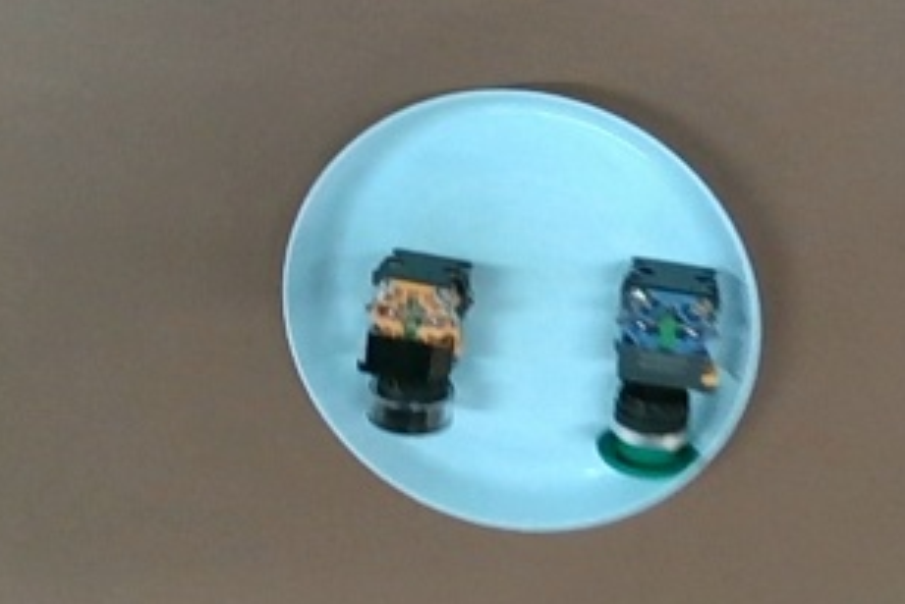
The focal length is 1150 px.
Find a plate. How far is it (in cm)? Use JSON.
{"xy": [523, 157], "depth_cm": 43.0}
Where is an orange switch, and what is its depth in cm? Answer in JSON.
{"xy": [414, 343], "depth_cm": 43.5}
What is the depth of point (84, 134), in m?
0.46
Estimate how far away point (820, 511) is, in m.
0.46
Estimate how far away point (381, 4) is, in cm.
42.1
